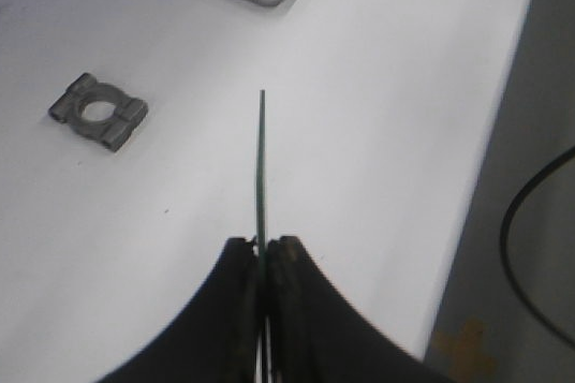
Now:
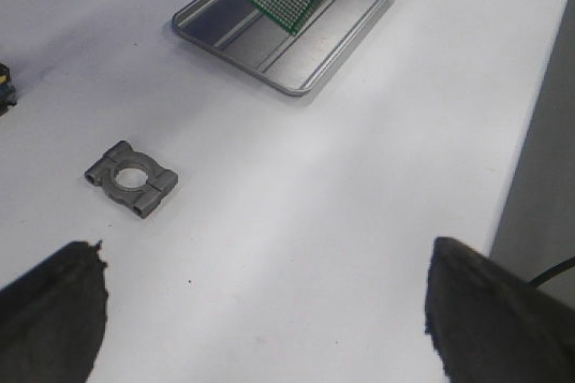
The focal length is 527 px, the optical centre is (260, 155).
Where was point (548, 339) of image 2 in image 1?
on the gripper
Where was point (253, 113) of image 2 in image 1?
[225, 29]
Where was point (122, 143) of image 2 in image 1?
[86, 75]
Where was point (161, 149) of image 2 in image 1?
[128, 78]
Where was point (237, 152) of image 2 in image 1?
[210, 73]
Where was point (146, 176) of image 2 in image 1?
[113, 108]
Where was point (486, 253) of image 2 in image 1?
[482, 149]
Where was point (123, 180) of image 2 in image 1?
[91, 115]
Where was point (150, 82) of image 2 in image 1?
[112, 8]
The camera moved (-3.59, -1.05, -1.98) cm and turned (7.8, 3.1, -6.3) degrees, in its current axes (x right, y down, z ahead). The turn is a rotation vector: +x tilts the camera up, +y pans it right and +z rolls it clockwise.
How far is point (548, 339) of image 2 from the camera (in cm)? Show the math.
In image 1: it moves with the camera, so can't triangulate
Estimated depth ≈ 7.3 cm
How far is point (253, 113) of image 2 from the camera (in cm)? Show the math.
In image 1: (225, 29)
Lens distortion: small
Corrected for the turn = (225, 29) rotated by (-7.8, -3.1, 6.3) degrees = (207, 98)
Parallax in x = 207 - 253 = -46 px
Pixels from centre = 207 - 260 = -53 px
Depth = (focal length × move right - pixels from centre × move ahead) / parallax = (527 × (-3.59) - (-53) × (-1.98)) / (-46) = (-1891.93 - 104.94) / (-46) = -1996.87 / (-46) = 43.4 cm
